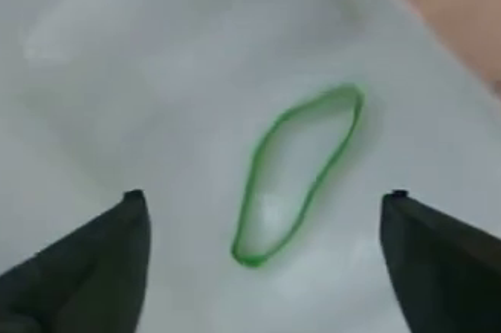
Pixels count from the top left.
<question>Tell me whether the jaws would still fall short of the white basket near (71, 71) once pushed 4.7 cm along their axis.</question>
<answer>yes</answer>
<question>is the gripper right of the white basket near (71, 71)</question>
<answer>yes</answer>
